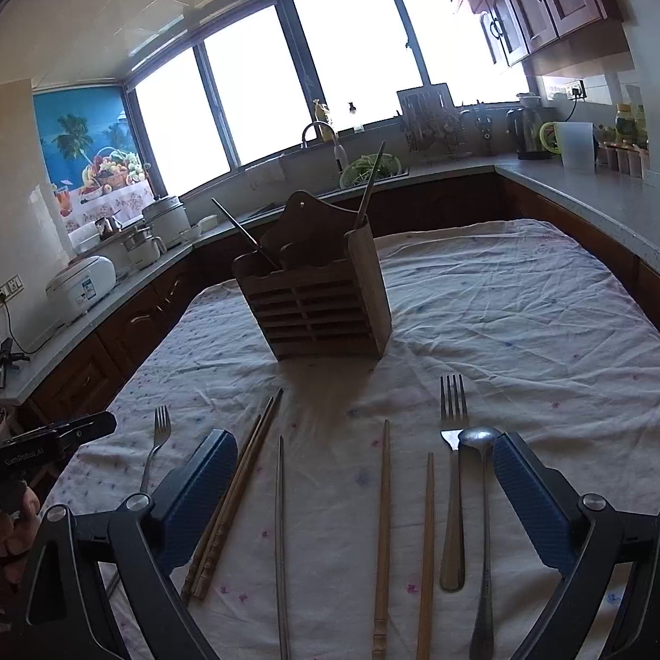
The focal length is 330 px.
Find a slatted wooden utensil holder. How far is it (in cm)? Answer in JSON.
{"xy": [324, 304], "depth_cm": 33.8}
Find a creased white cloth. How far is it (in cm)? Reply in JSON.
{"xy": [560, 360], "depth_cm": 27.3}
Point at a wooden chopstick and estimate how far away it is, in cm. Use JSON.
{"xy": [381, 593], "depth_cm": 15.8}
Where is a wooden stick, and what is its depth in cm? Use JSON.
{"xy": [426, 605], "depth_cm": 14.4}
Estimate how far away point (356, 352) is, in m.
0.37
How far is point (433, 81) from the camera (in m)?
1.45
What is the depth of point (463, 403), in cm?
26.7
